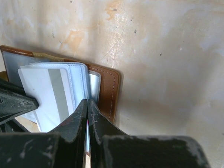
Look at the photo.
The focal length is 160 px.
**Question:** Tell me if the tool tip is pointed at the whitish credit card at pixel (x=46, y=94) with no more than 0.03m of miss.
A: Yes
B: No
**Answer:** B

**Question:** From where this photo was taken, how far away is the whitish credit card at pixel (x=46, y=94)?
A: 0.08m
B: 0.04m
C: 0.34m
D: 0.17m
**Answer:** D

